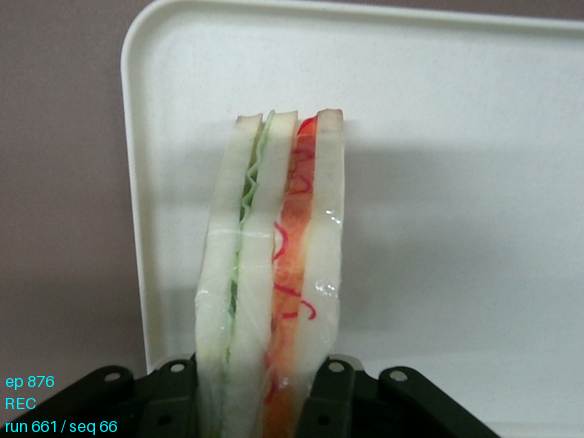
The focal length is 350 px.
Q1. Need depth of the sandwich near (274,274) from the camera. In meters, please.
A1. Approximately 0.113m

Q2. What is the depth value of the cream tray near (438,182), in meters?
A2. Approximately 0.193m

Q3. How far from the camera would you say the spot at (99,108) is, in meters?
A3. Approximately 0.180m

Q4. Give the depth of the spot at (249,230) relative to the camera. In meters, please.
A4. Approximately 0.119m

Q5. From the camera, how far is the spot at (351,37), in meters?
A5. Approximately 0.169m

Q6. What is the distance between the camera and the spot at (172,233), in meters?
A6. Approximately 0.196m

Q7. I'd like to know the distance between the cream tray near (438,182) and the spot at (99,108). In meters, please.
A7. Approximately 0.182m

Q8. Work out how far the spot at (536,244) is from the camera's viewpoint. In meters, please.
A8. Approximately 0.206m

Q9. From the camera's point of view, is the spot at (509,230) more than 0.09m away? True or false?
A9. True

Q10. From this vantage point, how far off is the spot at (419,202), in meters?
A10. Approximately 0.196m

